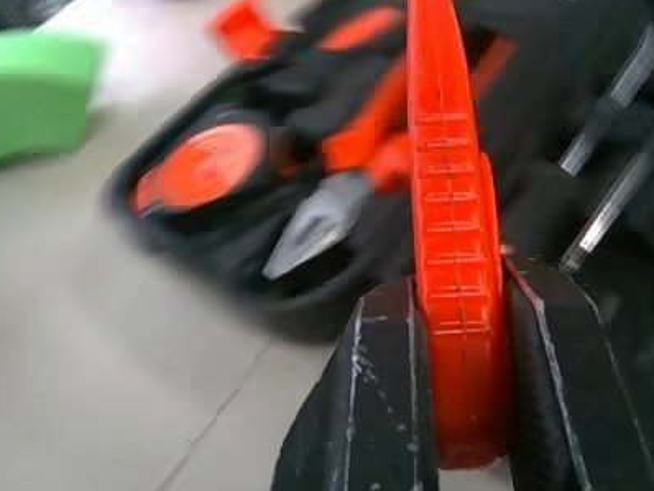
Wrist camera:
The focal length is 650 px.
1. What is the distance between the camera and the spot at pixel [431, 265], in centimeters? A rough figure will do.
8 cm
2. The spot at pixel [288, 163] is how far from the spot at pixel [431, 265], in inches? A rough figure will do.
7 in
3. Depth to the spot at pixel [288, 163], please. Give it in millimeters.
250 mm
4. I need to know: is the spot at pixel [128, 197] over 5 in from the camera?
yep
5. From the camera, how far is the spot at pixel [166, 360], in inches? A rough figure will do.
9 in
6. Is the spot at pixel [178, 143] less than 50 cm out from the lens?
yep
